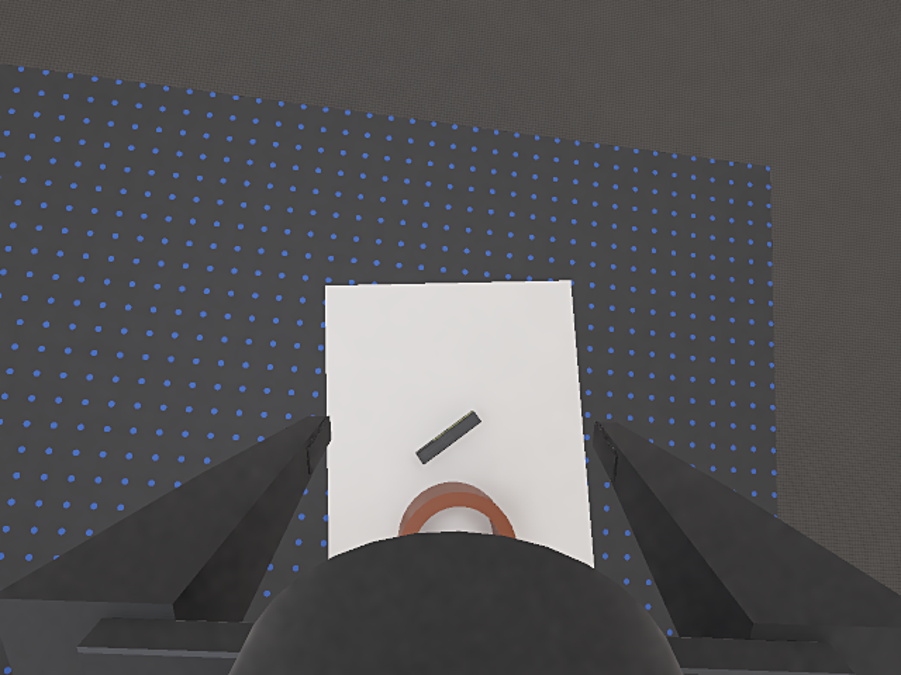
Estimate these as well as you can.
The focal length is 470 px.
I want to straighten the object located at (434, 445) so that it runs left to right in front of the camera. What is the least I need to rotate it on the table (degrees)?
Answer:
36
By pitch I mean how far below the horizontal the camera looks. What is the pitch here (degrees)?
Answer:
80
